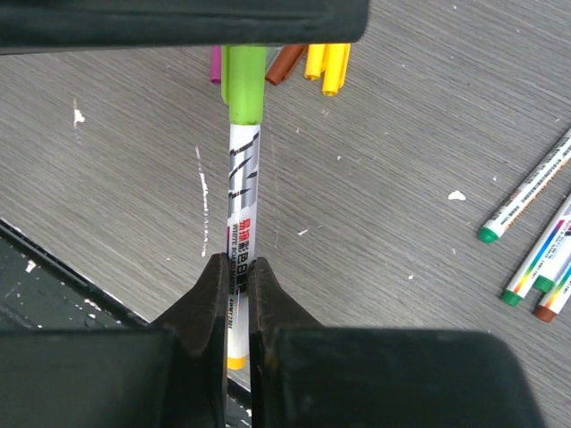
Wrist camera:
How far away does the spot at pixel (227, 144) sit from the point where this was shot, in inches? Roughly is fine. 11 inches.
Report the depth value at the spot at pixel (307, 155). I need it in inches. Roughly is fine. 11 inches.
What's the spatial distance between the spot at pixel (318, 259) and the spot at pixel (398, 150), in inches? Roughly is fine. 4 inches.
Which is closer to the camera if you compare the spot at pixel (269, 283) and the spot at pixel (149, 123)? The spot at pixel (269, 283).
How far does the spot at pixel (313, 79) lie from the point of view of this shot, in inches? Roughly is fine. 11 inches.
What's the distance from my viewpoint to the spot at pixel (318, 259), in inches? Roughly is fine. 11 inches.
